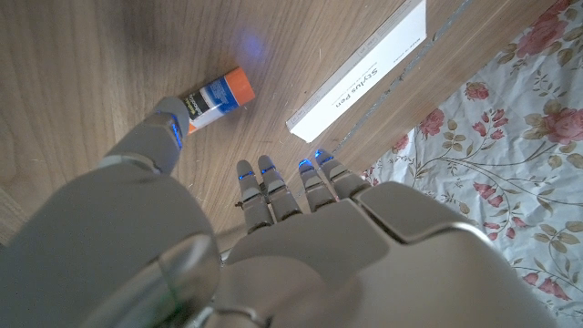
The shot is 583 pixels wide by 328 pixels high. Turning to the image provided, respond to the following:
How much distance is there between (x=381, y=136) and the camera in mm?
479

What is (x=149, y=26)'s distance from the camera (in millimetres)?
135

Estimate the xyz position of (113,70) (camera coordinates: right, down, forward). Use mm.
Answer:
(-124, -64, 145)

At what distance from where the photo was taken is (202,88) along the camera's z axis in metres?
0.175

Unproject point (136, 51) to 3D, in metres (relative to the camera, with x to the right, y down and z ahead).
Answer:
(-0.105, -0.075, 0.142)

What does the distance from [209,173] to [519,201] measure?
57.4 centimetres

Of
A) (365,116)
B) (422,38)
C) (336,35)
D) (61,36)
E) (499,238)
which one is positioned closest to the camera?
(61,36)

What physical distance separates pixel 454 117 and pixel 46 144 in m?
0.661

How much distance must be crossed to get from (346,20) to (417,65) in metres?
0.185

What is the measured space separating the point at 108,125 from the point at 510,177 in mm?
636

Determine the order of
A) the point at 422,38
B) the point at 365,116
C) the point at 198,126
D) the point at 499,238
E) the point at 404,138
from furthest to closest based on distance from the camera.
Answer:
1. the point at 404,138
2. the point at 499,238
3. the point at 365,116
4. the point at 422,38
5. the point at 198,126

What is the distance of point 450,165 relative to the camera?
48.1 cm

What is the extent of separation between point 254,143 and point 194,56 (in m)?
0.136

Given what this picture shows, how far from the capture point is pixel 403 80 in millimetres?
328

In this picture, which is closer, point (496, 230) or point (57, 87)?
point (57, 87)

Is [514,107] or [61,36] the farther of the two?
[514,107]

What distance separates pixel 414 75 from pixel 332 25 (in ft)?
0.702

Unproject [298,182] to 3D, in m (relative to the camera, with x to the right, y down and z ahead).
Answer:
(0.026, 0.030, 0.472)

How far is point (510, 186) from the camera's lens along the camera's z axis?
1.320ft

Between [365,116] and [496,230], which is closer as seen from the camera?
[365,116]

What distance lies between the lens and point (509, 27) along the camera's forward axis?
35.0 cm

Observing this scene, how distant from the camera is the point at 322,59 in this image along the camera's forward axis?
22.1 centimetres

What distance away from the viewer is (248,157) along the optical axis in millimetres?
303
